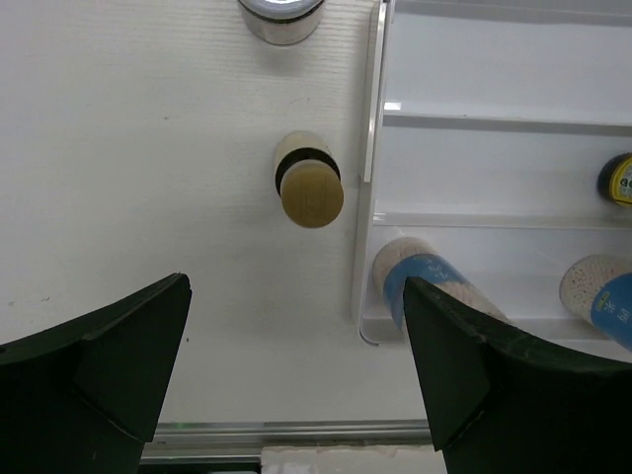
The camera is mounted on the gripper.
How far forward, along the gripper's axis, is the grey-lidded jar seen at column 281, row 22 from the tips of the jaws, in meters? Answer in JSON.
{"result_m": 0.15}
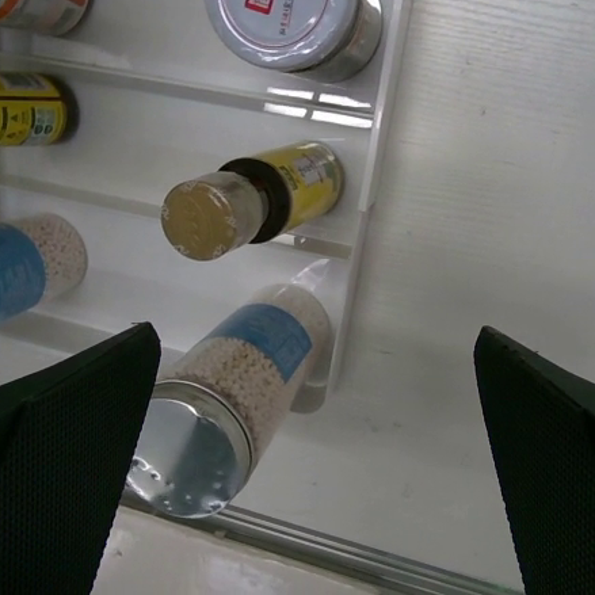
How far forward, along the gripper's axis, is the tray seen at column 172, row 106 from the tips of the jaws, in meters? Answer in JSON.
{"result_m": 0.21}
